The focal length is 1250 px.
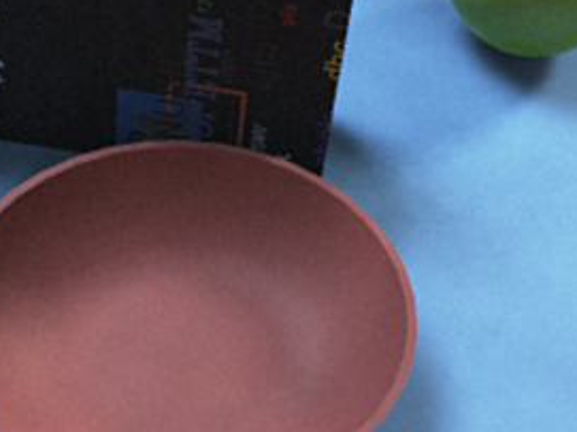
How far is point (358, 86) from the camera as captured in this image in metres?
0.495

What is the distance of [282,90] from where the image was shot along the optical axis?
0.421 meters

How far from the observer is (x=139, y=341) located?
1.296ft

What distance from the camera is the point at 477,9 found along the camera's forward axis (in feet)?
1.604

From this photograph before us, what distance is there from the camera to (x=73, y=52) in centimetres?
41.9

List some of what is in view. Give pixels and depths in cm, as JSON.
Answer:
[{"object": "bowl", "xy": [177, 322], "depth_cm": 40.1}, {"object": "box", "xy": [73, 1], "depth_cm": 40.4}]

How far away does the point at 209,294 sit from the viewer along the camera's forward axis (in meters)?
0.410
